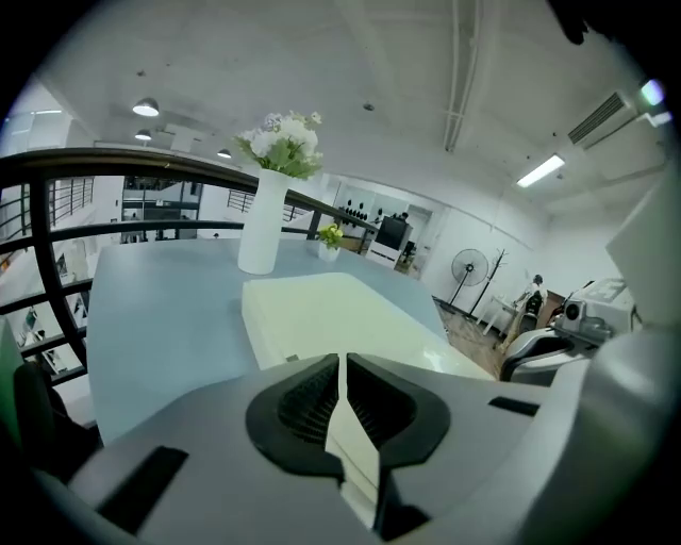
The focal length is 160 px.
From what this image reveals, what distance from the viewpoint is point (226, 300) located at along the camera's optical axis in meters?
0.239

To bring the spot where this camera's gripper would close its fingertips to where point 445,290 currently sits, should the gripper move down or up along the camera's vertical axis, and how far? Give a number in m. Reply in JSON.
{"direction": "down", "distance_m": 0.309}

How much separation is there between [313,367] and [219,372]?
13.5 centimetres

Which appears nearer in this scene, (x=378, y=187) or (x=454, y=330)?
(x=454, y=330)

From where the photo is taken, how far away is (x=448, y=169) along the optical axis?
276.9cm

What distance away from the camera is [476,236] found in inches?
112.80

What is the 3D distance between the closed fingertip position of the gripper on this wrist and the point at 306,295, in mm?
175

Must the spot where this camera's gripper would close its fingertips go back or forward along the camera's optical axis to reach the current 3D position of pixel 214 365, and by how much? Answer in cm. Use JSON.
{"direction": "forward", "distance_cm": 2.7}

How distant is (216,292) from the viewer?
9.75 inches

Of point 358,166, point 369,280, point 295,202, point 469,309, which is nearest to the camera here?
point 369,280

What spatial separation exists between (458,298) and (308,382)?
4129 mm

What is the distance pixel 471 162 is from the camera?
252.1cm

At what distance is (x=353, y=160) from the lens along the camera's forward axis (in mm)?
3444

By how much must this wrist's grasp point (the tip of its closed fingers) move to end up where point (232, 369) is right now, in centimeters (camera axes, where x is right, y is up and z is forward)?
(-12.7, -5.3, 3.3)

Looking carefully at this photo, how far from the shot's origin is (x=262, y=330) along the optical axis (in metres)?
0.150

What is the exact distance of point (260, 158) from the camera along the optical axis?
0.273 m

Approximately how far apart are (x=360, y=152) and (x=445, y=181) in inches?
82.21

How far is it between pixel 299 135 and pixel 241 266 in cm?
30.7

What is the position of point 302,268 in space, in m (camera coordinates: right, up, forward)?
(-0.120, 0.018, 0.503)

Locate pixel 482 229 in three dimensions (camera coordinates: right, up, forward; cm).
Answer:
(312.0, 98.8, 277.7)

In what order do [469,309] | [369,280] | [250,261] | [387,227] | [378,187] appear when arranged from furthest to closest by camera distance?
[378,187] > [469,309] > [387,227] > [369,280] > [250,261]

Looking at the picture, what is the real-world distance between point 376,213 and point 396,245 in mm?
3539

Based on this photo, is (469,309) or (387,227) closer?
(387,227)

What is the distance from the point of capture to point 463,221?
293.6 centimetres

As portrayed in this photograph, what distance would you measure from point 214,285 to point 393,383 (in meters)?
0.332

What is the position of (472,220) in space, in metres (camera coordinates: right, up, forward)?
(2.913, 1.176, 2.842)
